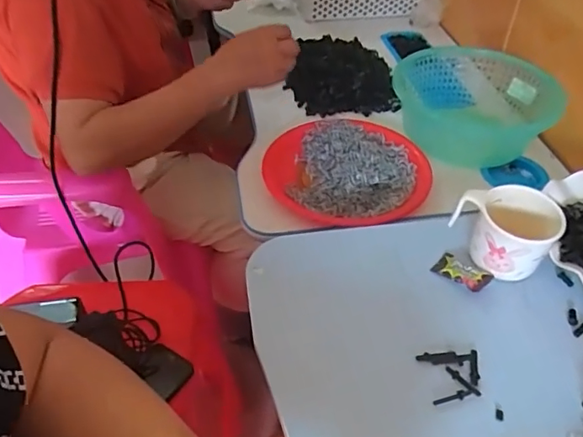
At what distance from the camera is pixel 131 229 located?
3.093 feet

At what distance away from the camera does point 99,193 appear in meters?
0.80

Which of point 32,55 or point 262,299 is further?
point 32,55

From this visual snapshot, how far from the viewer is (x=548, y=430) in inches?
16.55

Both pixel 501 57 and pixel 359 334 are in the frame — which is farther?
pixel 501 57

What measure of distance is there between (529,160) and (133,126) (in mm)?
592

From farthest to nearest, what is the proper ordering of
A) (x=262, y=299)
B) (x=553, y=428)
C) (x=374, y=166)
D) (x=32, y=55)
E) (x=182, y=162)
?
1. (x=182, y=162)
2. (x=32, y=55)
3. (x=374, y=166)
4. (x=262, y=299)
5. (x=553, y=428)

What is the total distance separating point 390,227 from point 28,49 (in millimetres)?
653

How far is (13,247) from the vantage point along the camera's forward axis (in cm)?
99.5

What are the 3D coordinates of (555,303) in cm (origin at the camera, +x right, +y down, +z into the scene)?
(25.9, 8.4, 50.5)

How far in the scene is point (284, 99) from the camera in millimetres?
906

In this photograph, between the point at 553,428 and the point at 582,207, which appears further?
the point at 582,207

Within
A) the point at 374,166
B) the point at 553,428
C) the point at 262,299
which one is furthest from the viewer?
the point at 374,166

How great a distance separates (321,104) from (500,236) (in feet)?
1.61

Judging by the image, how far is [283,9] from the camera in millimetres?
1214

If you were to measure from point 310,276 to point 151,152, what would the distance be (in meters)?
0.38

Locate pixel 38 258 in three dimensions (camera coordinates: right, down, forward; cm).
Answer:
(-49.7, 7.8, 101.0)

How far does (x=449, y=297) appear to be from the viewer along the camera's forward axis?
19.96 inches

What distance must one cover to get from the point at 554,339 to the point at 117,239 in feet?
2.45

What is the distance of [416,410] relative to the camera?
43.1cm

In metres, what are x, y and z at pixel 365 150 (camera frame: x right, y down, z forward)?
(0.106, -0.097, 0.738)

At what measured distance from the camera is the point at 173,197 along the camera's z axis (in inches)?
37.41

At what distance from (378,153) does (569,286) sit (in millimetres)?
320
